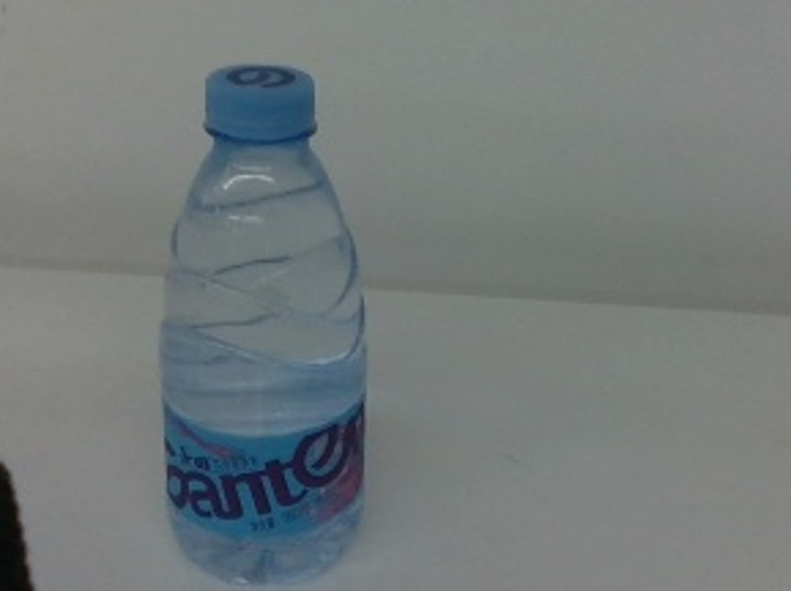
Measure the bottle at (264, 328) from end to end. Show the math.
Real span ≈ 16.4 cm
Edge pixels: (264, 67), (264, 581)
Span in the image = 581 − 67 = 514 px
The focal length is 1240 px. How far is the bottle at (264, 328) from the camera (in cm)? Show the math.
Distance = focal length × real span / span in the image = 1240 × 16.4 / 514 = 39.6 cm
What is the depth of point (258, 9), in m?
0.603
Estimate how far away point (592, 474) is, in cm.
48.0
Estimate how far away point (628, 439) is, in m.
0.503
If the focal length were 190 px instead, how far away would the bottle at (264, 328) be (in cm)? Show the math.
Distance = focal length × real span / span in the image = 190 × 16.4 / 514 = 6.1 cm
